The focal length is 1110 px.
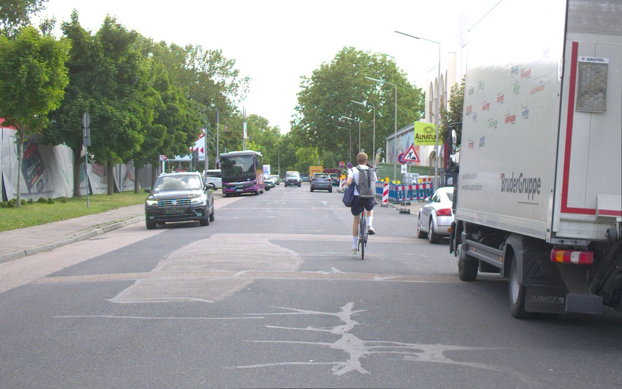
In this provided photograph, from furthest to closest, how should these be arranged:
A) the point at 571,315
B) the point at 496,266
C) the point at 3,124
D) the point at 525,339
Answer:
the point at 3,124 > the point at 496,266 > the point at 571,315 > the point at 525,339

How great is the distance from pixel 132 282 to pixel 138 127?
3812cm

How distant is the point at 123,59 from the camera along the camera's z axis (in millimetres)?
53650

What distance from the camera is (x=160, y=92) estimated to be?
65.2 m

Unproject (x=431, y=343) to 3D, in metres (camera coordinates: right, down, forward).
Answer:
(1.11, 1.37, 10.06)

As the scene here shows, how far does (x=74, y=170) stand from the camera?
2299 inches

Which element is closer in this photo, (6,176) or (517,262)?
(517,262)

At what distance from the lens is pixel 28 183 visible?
50322 millimetres

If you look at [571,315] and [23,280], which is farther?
[23,280]

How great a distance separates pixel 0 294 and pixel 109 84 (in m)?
39.3

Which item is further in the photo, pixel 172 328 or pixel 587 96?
pixel 172 328

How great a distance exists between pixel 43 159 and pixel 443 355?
4577 centimetres

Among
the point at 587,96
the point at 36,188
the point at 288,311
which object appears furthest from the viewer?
the point at 36,188

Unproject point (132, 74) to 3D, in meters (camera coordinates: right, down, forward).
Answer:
(-8.67, -5.66, 54.55)

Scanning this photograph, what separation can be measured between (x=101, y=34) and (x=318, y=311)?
43.5 m

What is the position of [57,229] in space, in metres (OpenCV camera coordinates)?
(-6.93, 1.07, 30.66)

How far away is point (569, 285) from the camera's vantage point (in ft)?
32.3

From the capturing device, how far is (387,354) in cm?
935

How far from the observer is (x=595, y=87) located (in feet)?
31.5

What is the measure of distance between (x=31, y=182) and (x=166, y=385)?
3612 centimetres

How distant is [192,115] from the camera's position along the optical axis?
72113mm

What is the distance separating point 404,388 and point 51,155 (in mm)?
48463

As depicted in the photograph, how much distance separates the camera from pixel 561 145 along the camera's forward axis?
9.86 meters
